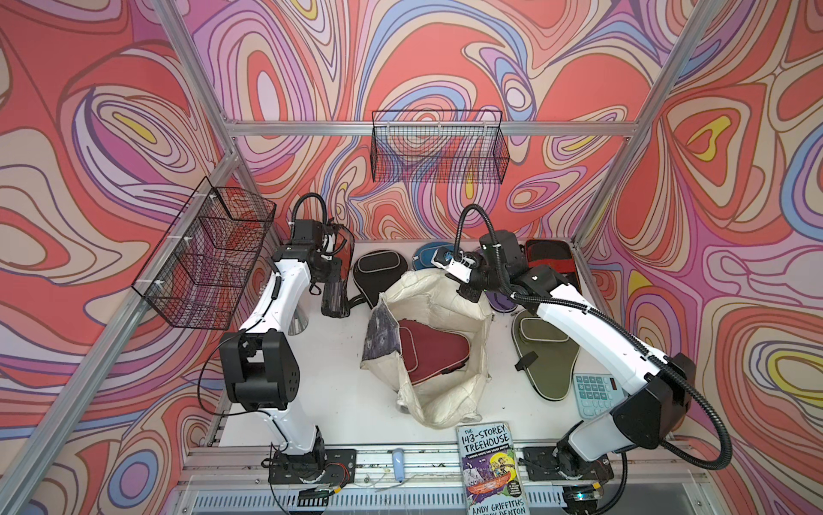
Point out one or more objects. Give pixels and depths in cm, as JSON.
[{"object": "green paddle case", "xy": [545, 352], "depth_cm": 91.9}]
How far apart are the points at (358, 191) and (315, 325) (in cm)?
47.2
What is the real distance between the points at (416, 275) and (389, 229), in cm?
51.0
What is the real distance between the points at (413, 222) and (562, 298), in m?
0.771
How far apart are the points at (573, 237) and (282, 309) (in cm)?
113.9
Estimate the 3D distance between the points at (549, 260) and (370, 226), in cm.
66.7
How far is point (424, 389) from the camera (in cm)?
85.8
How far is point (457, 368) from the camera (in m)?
0.888
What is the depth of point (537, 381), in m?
0.861
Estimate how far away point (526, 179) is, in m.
1.066
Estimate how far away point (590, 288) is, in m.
1.112
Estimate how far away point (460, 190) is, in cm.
110.9
